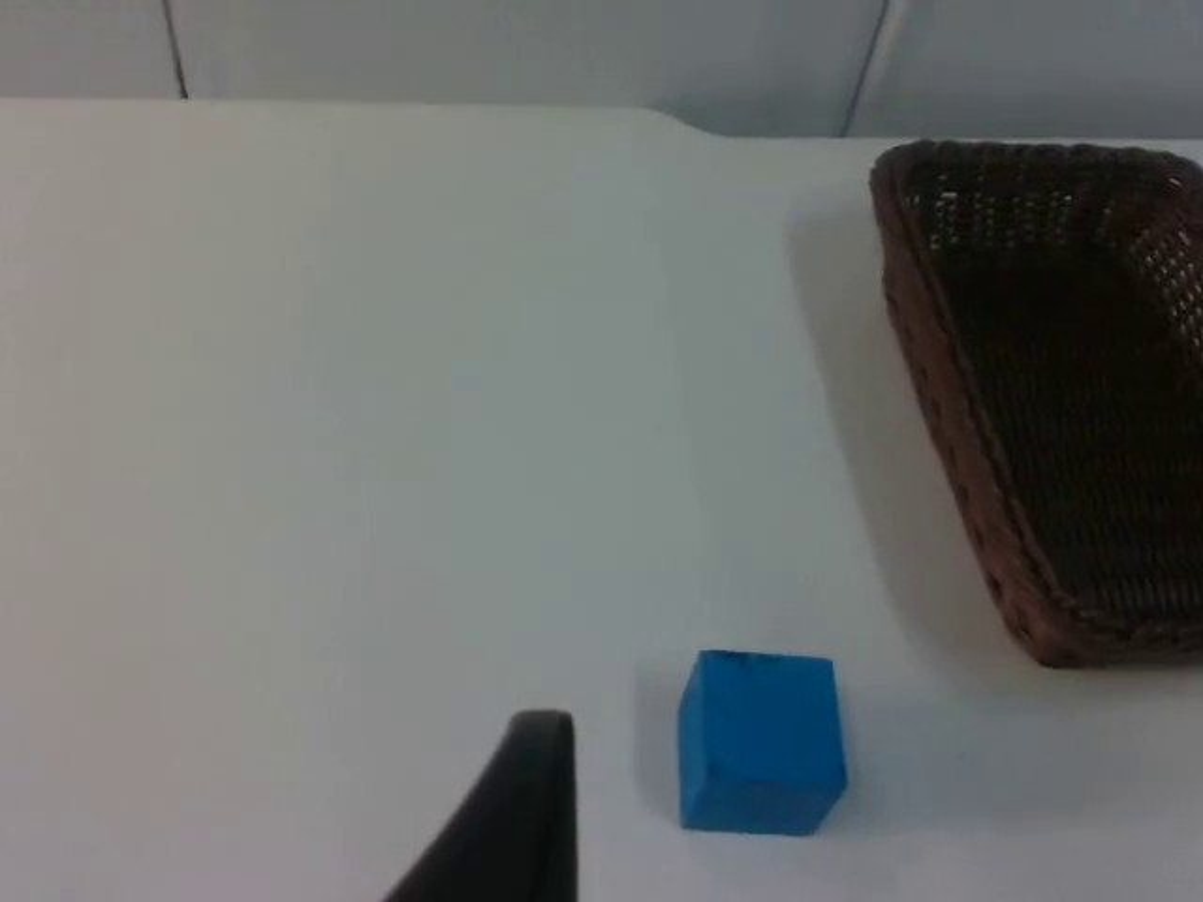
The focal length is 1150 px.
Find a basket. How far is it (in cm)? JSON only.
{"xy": [1046, 264], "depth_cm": 62.3}
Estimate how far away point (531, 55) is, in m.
0.660
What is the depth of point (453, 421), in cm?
53.4
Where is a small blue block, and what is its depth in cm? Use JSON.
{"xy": [758, 718], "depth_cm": 40.7}
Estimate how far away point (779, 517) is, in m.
0.521
